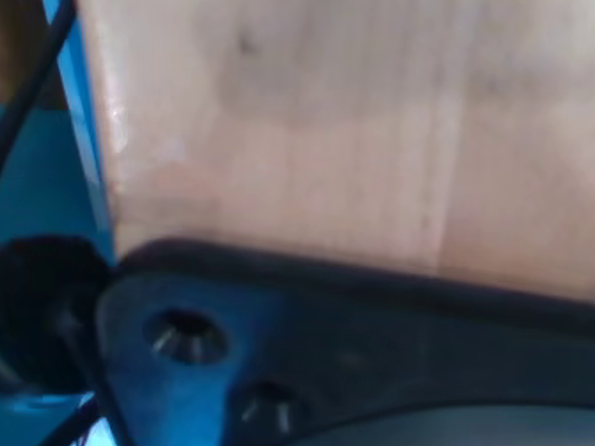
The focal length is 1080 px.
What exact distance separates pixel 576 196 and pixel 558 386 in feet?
0.085

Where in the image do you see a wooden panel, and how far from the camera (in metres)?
(441, 45), 0.105 metres

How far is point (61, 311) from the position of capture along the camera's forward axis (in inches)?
5.72

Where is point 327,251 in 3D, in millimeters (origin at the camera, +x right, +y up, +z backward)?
(4, -3, -128)

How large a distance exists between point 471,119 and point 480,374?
35 millimetres

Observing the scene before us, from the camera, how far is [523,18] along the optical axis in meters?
0.102

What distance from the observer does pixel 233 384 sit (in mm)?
142

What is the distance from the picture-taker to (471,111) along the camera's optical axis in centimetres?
11.0

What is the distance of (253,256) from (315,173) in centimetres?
1.6

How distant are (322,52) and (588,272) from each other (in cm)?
4.0

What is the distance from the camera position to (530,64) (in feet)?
0.345

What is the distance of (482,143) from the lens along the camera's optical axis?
0.369 ft

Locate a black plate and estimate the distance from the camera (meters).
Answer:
[441, 347], 0.128 meters

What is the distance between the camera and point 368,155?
0.383 feet

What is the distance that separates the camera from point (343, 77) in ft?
0.362

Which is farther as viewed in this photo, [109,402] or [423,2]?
[109,402]

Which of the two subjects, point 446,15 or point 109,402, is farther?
point 109,402

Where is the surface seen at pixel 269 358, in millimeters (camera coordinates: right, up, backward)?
(-4, -17, -136)
